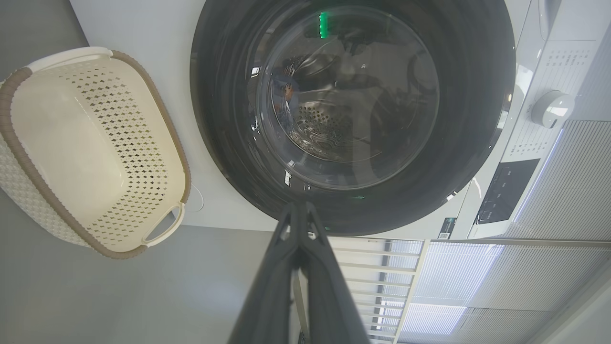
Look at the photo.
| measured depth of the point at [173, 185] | 47 centimeters |
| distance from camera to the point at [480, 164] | 34 centimeters |
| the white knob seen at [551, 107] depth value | 32 centimeters |
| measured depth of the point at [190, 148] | 46 centimeters |
